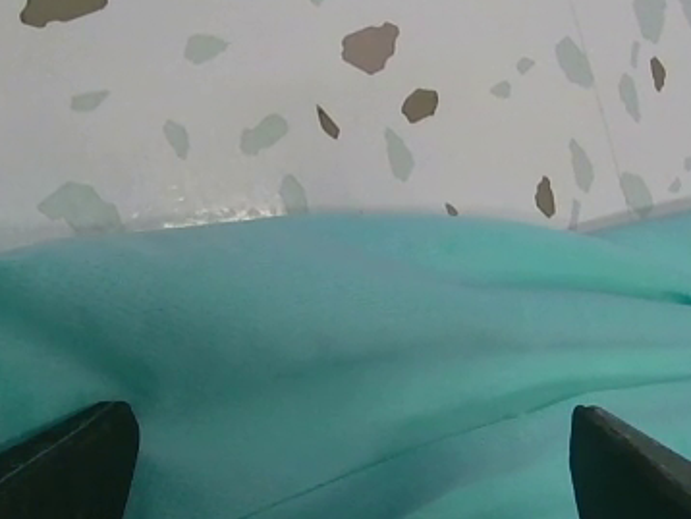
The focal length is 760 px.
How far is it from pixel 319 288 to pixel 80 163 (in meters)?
0.056

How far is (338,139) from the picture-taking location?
193 millimetres

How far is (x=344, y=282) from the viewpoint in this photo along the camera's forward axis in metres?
0.172

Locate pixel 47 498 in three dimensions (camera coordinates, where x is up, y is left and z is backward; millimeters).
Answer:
(-35, 43, -110)

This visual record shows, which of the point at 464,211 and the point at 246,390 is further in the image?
the point at 464,211

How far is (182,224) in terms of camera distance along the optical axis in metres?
0.168

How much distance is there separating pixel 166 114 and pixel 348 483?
92 millimetres

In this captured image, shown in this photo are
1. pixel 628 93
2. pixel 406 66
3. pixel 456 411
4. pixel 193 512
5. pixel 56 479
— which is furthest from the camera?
pixel 628 93

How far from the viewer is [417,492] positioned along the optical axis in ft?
0.585

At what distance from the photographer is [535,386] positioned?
20.1 cm

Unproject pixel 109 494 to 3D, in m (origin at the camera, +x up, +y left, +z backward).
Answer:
(-0.042, 0.042, -0.134)

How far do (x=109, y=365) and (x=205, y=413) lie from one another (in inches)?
0.87

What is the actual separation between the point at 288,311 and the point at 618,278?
0.117 metres

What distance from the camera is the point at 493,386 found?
0.192m

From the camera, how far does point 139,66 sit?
0.168 m

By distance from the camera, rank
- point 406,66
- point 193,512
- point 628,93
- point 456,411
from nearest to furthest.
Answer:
point 193,512 → point 456,411 → point 406,66 → point 628,93

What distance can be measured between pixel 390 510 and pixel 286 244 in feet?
0.219

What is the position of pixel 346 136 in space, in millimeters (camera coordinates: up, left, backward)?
(31, 0, -194)

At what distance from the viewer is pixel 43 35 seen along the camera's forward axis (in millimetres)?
158

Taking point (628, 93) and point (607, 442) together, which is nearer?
point (607, 442)

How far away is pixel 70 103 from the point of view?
0.159 metres

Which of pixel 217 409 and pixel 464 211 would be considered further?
pixel 464 211

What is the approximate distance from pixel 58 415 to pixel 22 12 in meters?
0.081
